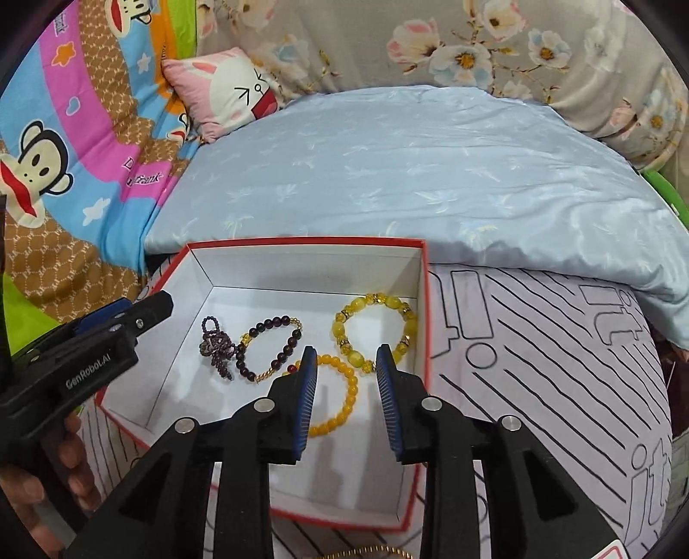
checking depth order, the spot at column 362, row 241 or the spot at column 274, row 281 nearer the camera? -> the spot at column 362, row 241
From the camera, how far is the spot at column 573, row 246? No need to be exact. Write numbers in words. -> two hundred nine millimetres
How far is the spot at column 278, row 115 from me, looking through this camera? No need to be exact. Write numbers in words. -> six hundred ninety millimetres
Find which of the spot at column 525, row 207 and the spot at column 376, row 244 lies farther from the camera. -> the spot at column 525, row 207
